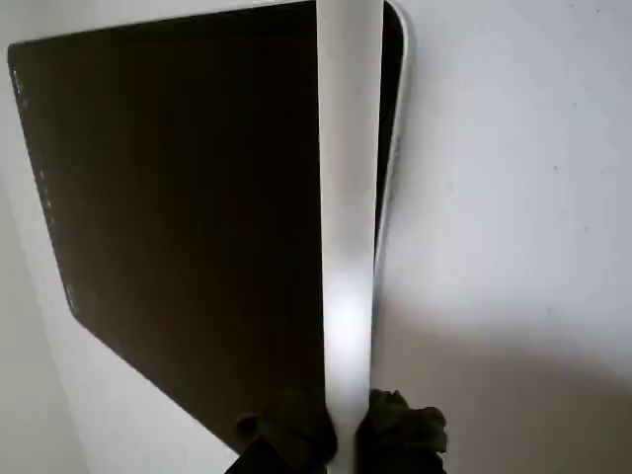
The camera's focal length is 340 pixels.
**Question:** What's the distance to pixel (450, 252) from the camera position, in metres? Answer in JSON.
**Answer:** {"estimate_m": 0.116}

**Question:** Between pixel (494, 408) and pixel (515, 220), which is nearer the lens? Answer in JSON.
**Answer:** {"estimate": "pixel (515, 220)"}

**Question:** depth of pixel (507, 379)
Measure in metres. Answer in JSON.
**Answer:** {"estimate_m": 0.119}

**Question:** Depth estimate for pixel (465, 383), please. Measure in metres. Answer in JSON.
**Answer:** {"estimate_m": 0.129}

